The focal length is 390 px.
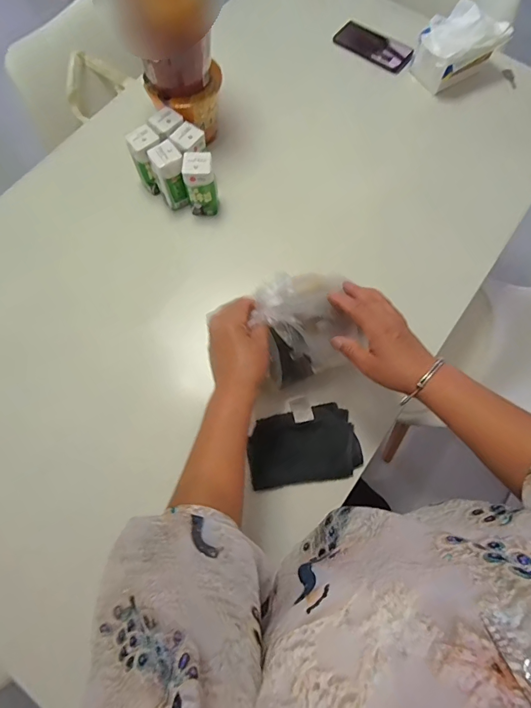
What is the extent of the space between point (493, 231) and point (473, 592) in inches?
36.25

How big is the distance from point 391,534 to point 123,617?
0.728 feet

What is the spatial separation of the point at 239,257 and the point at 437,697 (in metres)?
0.717

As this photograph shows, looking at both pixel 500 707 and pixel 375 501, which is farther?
pixel 375 501

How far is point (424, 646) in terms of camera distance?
206 mm

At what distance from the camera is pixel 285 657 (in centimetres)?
22.6

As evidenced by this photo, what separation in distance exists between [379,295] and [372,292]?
0.012 metres

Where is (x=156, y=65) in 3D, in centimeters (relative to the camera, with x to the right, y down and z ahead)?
(-16.9, -44.8, 61.0)

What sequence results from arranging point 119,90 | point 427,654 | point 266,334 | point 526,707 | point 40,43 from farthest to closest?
point 119,90 > point 40,43 > point 266,334 > point 427,654 > point 526,707

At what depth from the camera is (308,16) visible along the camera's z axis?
2.809 feet

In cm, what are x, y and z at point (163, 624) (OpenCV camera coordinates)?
(-6.7, 17.8, 25.9)

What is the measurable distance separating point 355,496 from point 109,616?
799 mm

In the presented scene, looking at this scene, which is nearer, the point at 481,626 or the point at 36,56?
the point at 481,626

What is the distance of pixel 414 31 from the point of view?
822 millimetres

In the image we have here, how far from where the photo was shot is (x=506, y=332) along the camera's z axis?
0.965 metres

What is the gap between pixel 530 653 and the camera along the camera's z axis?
18.9 centimetres

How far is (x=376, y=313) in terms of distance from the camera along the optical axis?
1.490ft

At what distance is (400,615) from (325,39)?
1041 mm

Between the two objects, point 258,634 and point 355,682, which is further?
point 258,634

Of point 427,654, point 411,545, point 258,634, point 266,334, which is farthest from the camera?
point 266,334

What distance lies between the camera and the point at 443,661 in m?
0.196

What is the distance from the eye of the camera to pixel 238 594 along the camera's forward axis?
0.279 meters

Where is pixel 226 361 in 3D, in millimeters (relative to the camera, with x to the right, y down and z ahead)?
(-43, 9, 432)
